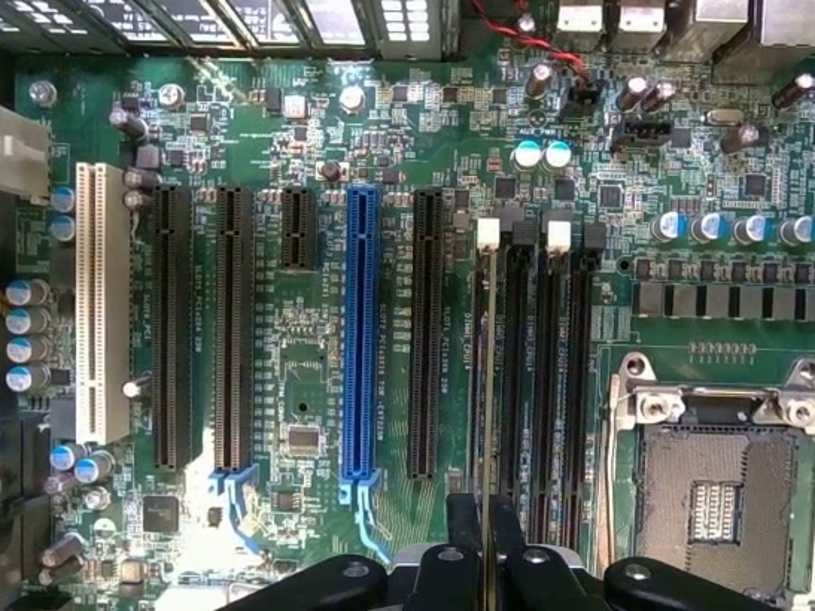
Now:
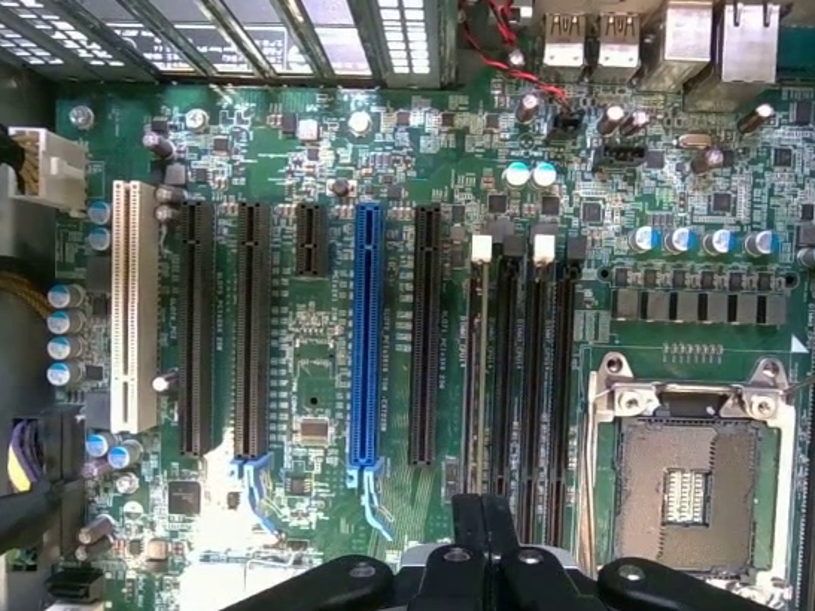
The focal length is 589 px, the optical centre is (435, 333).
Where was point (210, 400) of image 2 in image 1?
[188, 406]
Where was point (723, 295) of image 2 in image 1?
[757, 289]
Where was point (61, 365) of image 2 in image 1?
[22, 369]
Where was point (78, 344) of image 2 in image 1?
[41, 346]
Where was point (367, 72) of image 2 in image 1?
[360, 41]
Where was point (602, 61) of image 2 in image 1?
[623, 26]
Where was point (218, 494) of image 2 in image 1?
[198, 509]
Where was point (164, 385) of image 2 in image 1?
[136, 390]
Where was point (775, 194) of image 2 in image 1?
[814, 176]
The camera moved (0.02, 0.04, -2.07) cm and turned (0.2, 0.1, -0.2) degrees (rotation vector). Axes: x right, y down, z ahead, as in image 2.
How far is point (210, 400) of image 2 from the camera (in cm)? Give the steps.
Same point in image 1: (188, 406)
Lens distortion: small
With the camera's turn undone = (188, 406) rotated by (-0.2, -0.1, 0.2) degrees = (186, 407)
Parallax in x = 186 - 210 = -24 px
Pixels from centre = 186 - 435 = -249 px
Depth = (focal length * move right - pixels from centre * move ahead) / parallax = (589 * 0.02 - (-249) * (-2.07)) / (-24) = (11.78 - 515.43) / (-24) = -503.65 / (-24) = 21.0 cm
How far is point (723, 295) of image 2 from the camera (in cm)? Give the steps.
Same point in image 1: (757, 289)
Lens distortion: small
With the camera's turn undone = (757, 289) rotated by (-0.2, -0.1, 0.2) degrees = (756, 292)
Parallax in x = 756 - 723 = 33 px
Pixels from centre = 756 - 435 = 321 px
Depth = (focal length * move right - pixels from centre * move ahead) / parallax = (589 * 0.02 - 321 * (-2.07)) / 33 = (11.78 - (-664.47)) / 33 = 676.25 / 33 = 20.5 cm
